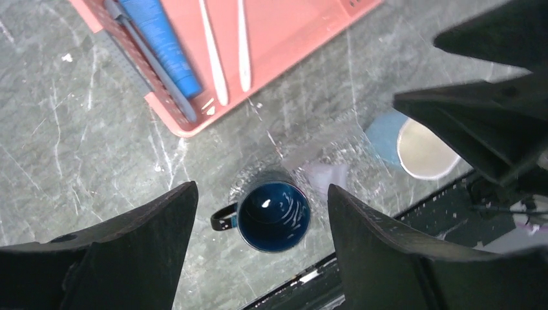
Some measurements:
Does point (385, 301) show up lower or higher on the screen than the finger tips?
Point (385, 301) is lower in the 2D image.
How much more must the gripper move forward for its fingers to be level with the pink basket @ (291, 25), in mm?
It's 306 mm.
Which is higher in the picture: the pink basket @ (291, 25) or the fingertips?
In the picture, the pink basket @ (291, 25) appears higher than the fingertips.
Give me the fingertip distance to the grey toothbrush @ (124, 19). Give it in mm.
330 mm from the fingertips.
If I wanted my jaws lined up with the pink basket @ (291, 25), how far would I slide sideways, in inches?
Looks like 1.1 in right.
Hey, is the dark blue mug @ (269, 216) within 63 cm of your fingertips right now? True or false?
true
